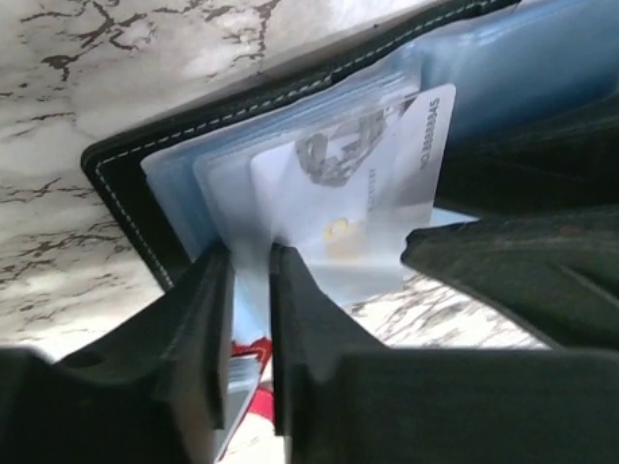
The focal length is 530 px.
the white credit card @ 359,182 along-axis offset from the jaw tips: 10 millimeters
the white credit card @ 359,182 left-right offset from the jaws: 29 millimeters to the right
